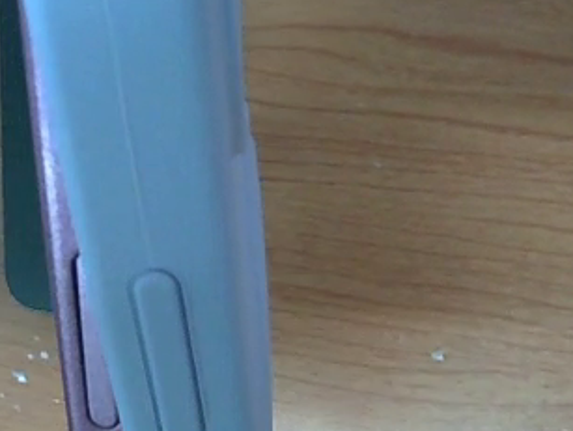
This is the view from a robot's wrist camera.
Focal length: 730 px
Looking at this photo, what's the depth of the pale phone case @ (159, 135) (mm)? About 49 mm.
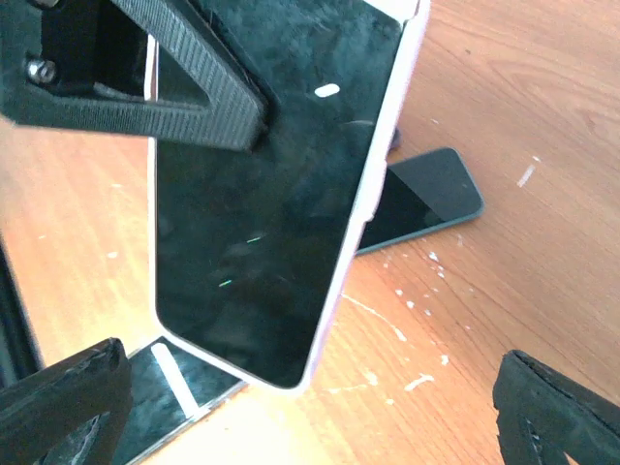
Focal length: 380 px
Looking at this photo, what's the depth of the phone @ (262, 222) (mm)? About 123 mm.
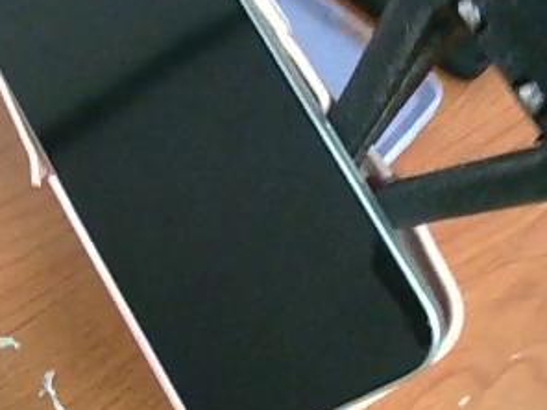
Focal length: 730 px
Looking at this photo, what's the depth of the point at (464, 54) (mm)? About 351 mm.
